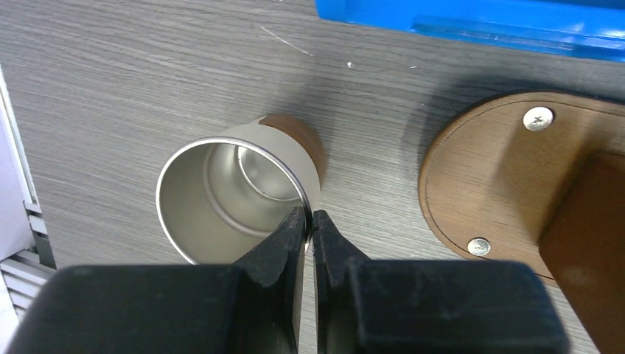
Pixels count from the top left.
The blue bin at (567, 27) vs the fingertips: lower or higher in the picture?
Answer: higher
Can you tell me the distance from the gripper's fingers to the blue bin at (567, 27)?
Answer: 0.124 m
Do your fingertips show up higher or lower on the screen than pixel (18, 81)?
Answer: lower
